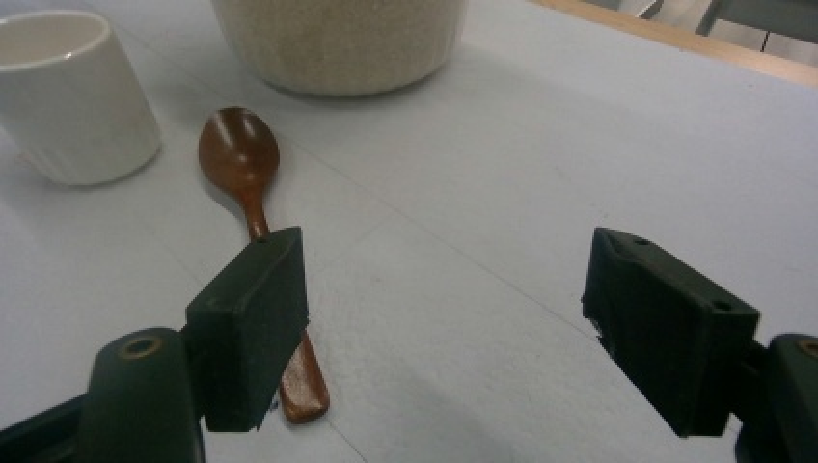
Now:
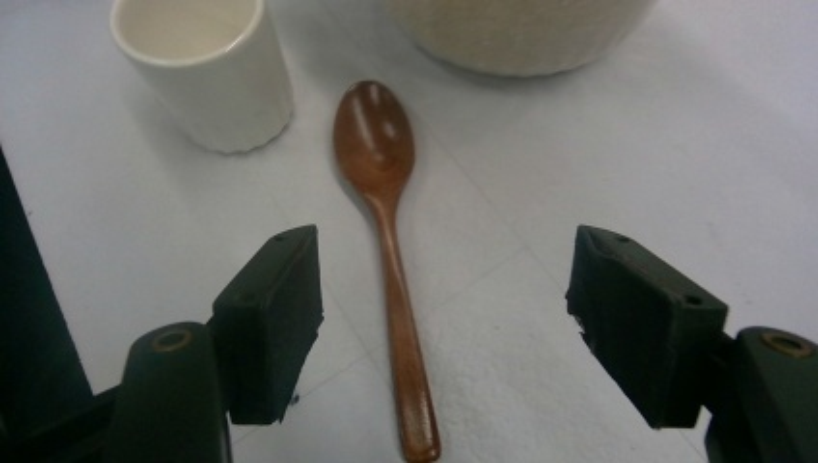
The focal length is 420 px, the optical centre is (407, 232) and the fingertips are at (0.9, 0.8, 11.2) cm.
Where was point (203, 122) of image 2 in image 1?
[55, 145]
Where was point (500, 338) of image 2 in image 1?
[383, 288]
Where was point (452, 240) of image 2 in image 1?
[324, 218]
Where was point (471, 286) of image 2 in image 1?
[347, 251]
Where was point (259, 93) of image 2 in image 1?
[114, 111]
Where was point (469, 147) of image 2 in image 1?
[333, 149]
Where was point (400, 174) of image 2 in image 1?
[266, 173]
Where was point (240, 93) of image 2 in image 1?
[91, 107]
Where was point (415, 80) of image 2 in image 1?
[277, 112]
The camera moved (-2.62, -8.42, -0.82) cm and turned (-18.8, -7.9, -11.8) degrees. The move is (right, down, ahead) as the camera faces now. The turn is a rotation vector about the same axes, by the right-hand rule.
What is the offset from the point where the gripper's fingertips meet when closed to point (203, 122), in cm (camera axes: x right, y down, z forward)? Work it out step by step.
Same point in image 1: (55, 145)
Lens distortion: small
With the camera's turn undone = (55, 145) rotated by (18.8, 7.9, 11.8) degrees = (139, -69)
Parallax in y = -69 - 122 = -191 px
Pixels from centre = -69 - 232 = -301 px
Depth = (focal length · move down - pixels from centre · move ahead) / parallax = (420 · (-8.42) - (-301) · (-0.82)) / (-191) = (-3536.4 - 246.82) / (-191) = -3783.22 / (-191) = 19.8 cm
Right of the camera = (x - centre x) · depth / focal length = (203 - 407) · 19.8 / 420 = -9.6 cm
Down from the camera = (y - centre y) · depth / focal length = (122 - 232) · 19.8 / 420 = -5.2 cm
From the fingertips = (right, down, depth) - fingertips = (-9.6, -5.2, 19.8) - (0.9, 0.8, 11.2) = (-10.5, -6.0, 8.6) cm
Would closing now pinch that exact spot? no
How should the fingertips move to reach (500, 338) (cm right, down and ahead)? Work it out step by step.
Same point in image 1: (383, 288)
Lens distortion: small
With the camera's turn undone = (383, 288) rotated by (18.8, 7.9, 11.8) degrees = (445, 149)
Parallax in y = 149 - 338 = -189 px
Pixels from centre = 149 - 232 = -83 px
Depth = (focal length · move down - pixels from centre · move ahead) / parallax = (420 · (-8.42) - (-83) · (-0.82)) / (-189) = (-3536.4 - 68.06) / (-189) = -3604.46 / (-189) = 19.1 cm
Right of the camera = (x - centre x) · depth / focal length = (500 - 407) · 19.1 / 420 = 4.2 cm
Down from the camera = (y - centre y) · depth / focal length = (338 - 232) · 19.1 / 420 = 4.8 cm
From the fingertips = (right, down, depth) - fingertips = (4.2, 4.8, 19.1) - (0.9, 0.8, 11.2) = (3.3, 4.0, 7.9) cm
Would closing now pinch that exact spot? no
